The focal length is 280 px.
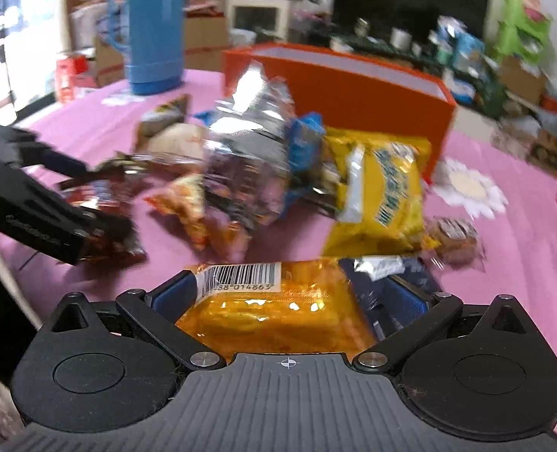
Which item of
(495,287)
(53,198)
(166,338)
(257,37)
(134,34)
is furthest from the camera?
(257,37)

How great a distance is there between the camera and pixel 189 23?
4.094 ft

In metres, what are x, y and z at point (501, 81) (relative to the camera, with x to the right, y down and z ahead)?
(1.292, -0.833, 1.116)

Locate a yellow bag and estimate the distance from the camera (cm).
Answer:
[382, 191], 20.8 cm

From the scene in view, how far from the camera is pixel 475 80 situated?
1.141m

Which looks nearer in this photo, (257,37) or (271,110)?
(271,110)

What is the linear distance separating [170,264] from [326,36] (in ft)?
5.691

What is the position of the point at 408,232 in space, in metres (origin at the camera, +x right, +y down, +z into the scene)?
(0.097, 0.006, 0.199)

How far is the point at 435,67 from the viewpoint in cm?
127.9

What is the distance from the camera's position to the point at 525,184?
0.354 m

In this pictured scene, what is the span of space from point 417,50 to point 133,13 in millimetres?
1532

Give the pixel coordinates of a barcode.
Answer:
(246, 277)

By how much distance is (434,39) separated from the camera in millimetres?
1205

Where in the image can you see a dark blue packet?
[396, 276]

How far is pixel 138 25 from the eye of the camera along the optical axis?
396mm

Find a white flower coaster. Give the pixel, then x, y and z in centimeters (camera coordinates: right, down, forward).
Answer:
(469, 188), at (25.4, -4.8, 31.7)

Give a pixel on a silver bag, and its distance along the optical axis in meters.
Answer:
(247, 153), 0.149 meters

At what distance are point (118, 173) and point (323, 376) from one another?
25.6 centimetres

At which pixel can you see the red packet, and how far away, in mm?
[102,199], 205 mm

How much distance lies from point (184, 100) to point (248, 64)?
3.57 inches

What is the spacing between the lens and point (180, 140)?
0.832ft

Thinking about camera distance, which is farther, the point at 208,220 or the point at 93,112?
the point at 93,112

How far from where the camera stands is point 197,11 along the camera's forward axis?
1.510 m
